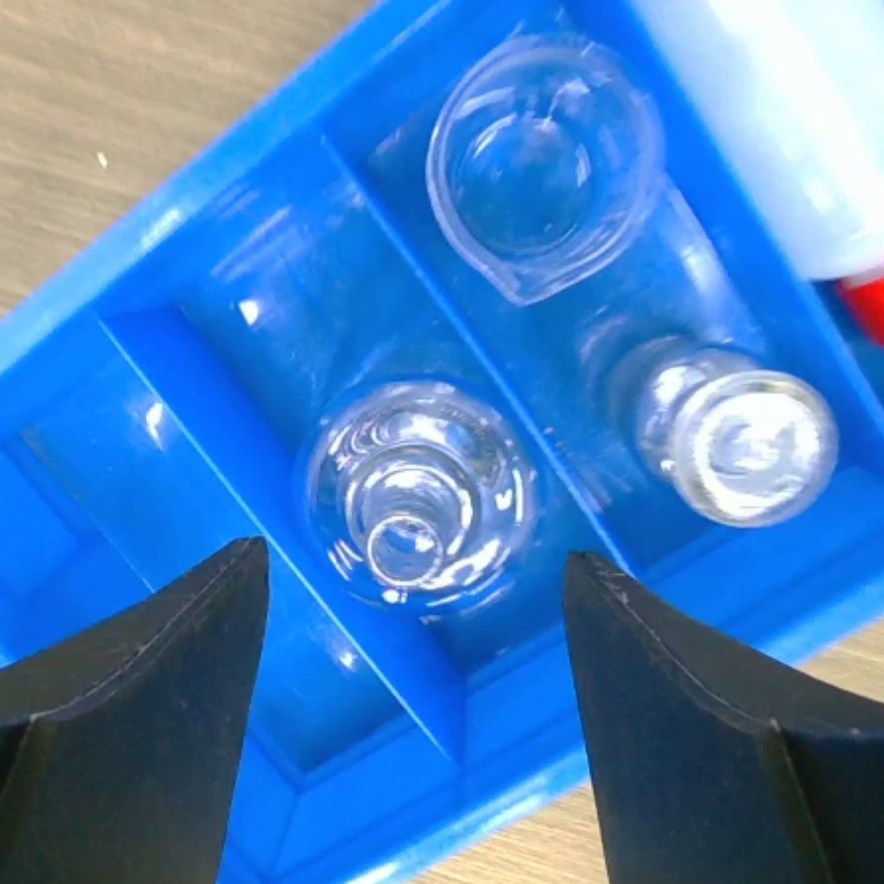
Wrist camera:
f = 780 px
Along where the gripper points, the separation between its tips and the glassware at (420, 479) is 5.5 centimetres.
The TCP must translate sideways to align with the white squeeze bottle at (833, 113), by 10.7 centimetres right.
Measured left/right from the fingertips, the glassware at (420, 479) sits 0.1 centimetres right.
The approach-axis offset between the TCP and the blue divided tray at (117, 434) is 11.5 centimetres.
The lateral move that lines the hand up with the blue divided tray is 11.4 centimetres left.
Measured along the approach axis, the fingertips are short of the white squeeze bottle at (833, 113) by 11.6 centimetres.
